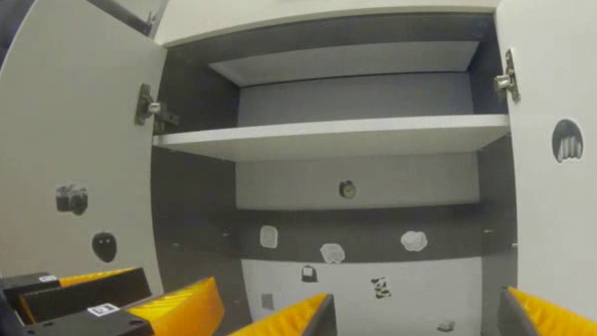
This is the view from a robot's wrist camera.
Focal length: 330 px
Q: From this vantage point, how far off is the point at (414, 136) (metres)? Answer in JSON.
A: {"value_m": 0.355}
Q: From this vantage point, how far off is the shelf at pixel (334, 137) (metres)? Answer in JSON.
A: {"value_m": 0.370}
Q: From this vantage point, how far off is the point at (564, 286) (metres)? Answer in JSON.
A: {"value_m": 0.174}
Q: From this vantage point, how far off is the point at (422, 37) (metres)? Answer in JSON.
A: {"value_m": 0.380}
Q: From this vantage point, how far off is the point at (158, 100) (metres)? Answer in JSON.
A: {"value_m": 0.424}
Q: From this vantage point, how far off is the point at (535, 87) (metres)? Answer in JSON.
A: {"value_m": 0.219}
